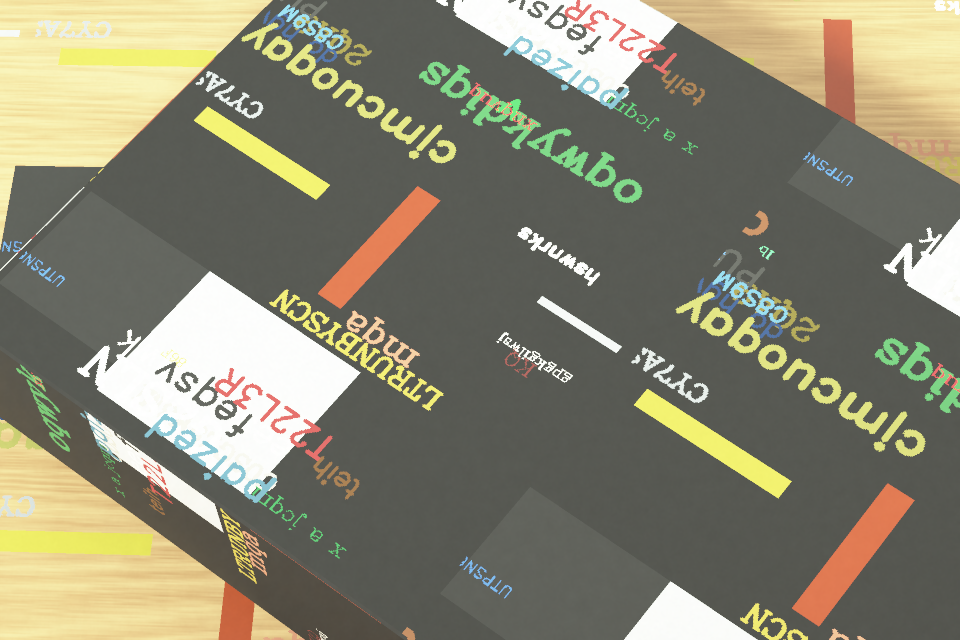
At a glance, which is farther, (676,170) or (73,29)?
(73,29)

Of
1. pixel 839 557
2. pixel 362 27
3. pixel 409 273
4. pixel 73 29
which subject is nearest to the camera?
pixel 839 557

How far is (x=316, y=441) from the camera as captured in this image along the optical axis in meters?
0.617

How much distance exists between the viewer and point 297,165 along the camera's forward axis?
0.662 meters

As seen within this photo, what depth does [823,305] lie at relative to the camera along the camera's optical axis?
0.631m

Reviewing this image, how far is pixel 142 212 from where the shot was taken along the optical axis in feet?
2.151

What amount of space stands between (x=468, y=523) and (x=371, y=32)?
0.158m

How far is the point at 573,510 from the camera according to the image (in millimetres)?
604

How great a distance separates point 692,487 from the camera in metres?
0.606

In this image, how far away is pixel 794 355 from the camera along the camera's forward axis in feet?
2.048

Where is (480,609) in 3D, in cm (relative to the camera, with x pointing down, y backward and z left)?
(7.1, -59.1, 0.0)

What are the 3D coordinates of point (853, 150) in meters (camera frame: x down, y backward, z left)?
(-0.046, -0.656, -0.102)

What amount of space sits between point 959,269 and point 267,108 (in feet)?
0.641

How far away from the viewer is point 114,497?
2.204 feet

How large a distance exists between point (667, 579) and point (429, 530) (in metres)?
0.061

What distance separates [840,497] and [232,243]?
6.96 inches

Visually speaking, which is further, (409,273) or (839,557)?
(409,273)

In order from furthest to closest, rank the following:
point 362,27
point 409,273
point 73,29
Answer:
point 73,29
point 362,27
point 409,273

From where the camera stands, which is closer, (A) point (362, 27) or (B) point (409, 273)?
(B) point (409, 273)

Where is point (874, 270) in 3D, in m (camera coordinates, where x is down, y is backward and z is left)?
(-0.013, -0.636, -0.105)

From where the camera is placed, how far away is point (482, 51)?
26.73 inches

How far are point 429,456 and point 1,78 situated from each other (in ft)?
0.737

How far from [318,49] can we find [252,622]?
0.533 ft
